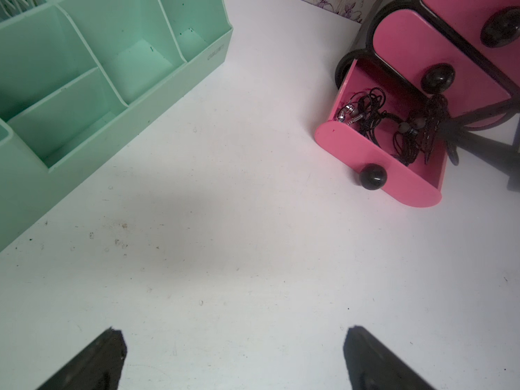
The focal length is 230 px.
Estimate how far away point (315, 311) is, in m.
0.246
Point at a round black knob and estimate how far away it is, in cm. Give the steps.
Position in the image: (373, 173)
Opposite edges: (373, 163), (373, 189)
Size in the image = 189 − 163 = 26 px
Actual size ≈ 3.0 cm
Distance from the camera = focal length × actual size ÷ size in the image = 230 × 3.0 ÷ 26 = 26.5 cm
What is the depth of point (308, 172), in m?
0.299
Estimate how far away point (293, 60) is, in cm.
35.3
